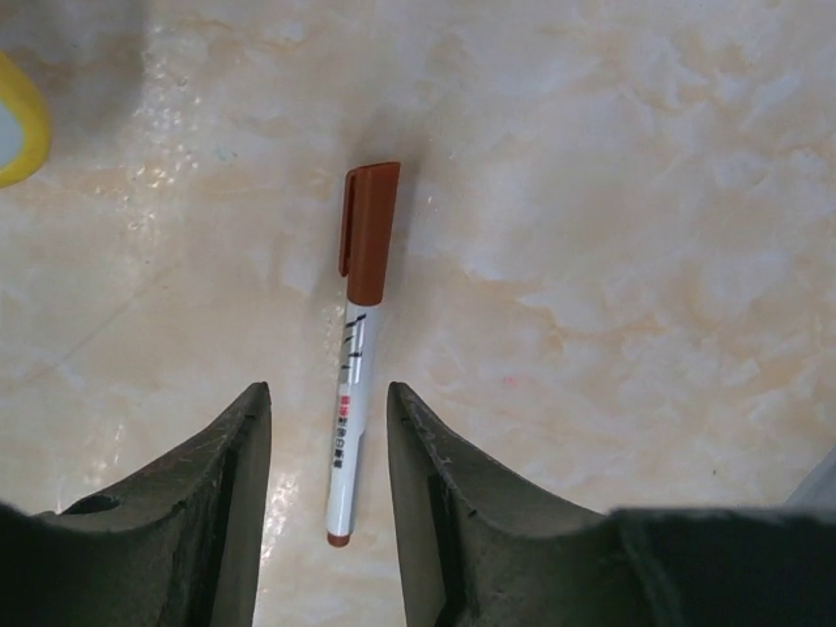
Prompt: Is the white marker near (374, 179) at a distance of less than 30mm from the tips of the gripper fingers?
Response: no

